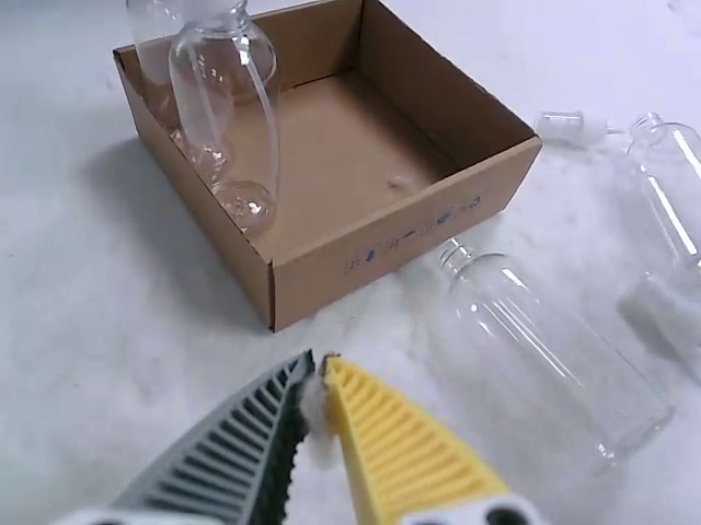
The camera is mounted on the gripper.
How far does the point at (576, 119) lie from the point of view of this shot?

35.1 centimetres

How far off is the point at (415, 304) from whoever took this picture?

24.8 centimetres

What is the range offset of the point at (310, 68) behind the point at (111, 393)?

12.5 centimetres

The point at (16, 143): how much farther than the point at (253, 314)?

4.4 centimetres

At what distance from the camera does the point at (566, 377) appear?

23.4 centimetres

